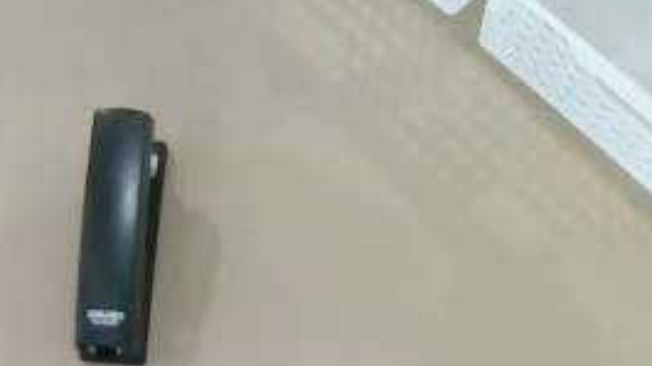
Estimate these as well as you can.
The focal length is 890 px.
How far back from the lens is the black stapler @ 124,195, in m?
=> approximately 0.401 m
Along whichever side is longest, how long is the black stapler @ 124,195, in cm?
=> approximately 11.8 cm
